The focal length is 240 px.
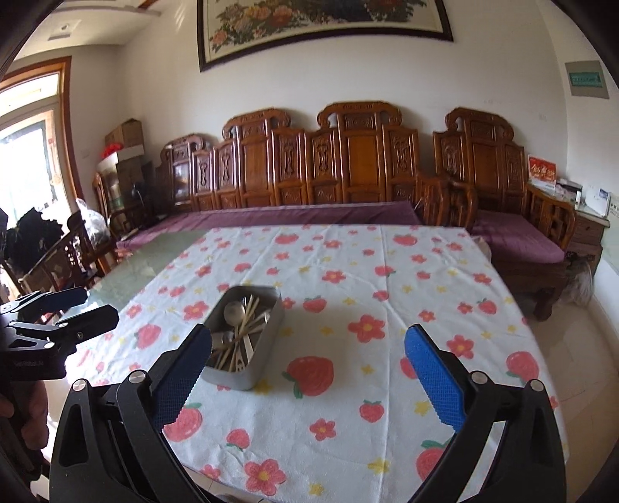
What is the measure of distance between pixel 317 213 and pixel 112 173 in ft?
5.914

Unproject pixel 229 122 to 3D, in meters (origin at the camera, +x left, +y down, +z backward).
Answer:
(0.556, -0.983, -1.424)

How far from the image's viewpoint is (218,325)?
17.09 inches

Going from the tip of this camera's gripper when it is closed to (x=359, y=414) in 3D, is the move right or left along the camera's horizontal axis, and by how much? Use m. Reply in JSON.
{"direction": "right", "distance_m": 0.069}

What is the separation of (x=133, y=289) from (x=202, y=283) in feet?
0.906

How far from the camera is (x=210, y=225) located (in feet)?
4.462

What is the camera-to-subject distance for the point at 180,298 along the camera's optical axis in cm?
55.4

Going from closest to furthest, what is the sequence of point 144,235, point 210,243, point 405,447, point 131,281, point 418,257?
point 405,447, point 418,257, point 131,281, point 210,243, point 144,235

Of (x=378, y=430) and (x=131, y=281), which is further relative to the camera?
(x=131, y=281)

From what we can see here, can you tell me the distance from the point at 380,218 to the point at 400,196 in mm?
323

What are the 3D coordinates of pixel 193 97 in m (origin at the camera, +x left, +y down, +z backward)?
(0.905, -1.293, -1.391)

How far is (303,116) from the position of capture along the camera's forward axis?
1.342 m

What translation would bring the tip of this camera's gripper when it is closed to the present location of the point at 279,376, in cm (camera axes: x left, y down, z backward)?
(4.6, 14.7, -21.9)

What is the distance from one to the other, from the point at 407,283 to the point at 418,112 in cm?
123.8

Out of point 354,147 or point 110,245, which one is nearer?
point 354,147

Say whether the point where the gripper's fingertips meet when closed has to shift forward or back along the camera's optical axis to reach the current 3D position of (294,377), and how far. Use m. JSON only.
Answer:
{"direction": "forward", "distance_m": 0.215}

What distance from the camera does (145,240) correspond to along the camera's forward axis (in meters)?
1.307

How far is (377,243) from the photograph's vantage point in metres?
0.699

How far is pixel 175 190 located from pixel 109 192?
669mm

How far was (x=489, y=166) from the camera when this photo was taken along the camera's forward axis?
107.8cm

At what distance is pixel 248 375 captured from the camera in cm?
31.1

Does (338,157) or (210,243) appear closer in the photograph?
(210,243)

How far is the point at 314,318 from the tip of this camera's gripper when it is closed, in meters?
0.337

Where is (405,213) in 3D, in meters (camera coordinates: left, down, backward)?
(-0.507, -0.247, -1.155)

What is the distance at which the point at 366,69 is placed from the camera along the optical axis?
1087mm

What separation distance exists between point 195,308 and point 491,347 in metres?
0.634

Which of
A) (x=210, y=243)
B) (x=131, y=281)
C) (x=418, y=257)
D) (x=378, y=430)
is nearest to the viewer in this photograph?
(x=378, y=430)
